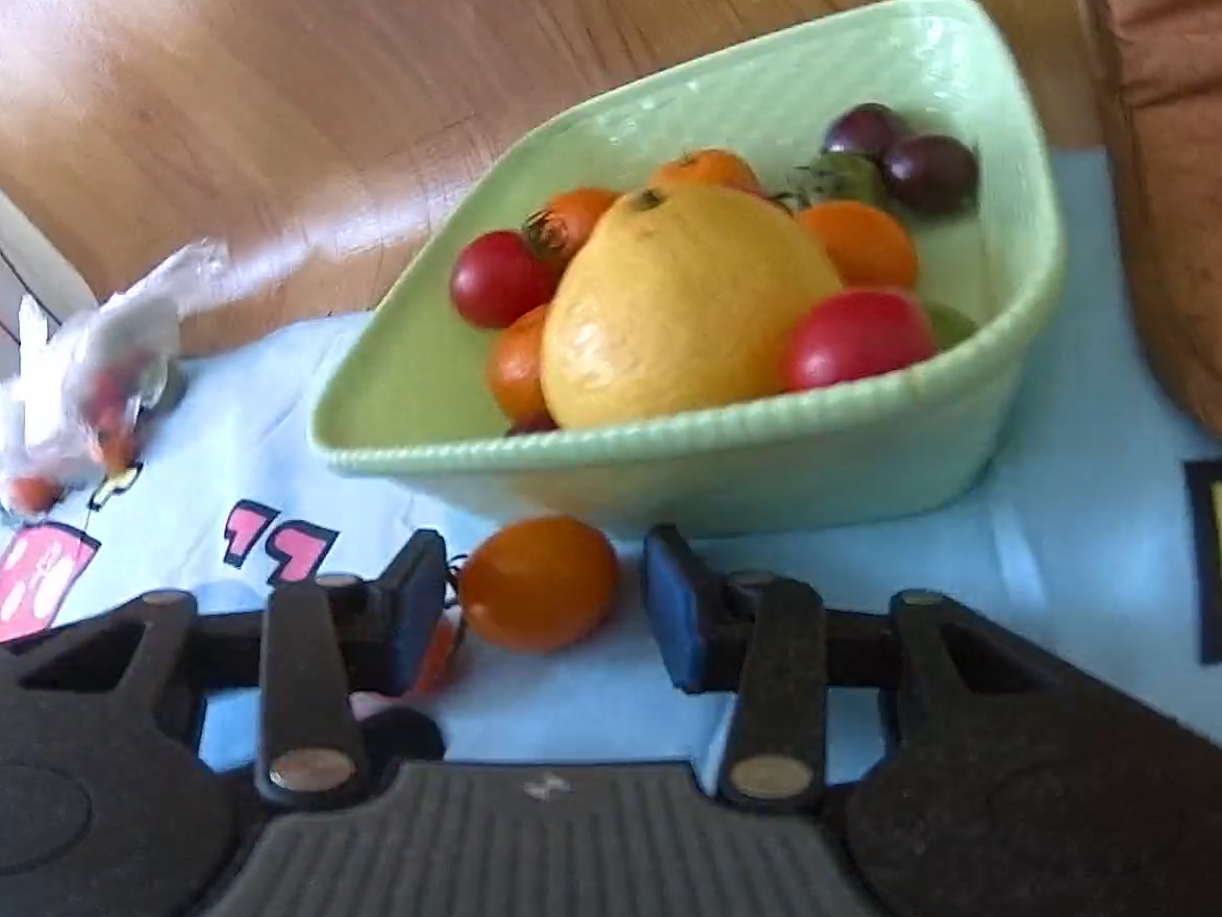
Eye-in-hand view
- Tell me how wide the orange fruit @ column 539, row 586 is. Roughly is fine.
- ~31 millimeters.
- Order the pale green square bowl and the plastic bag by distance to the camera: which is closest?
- The pale green square bowl.
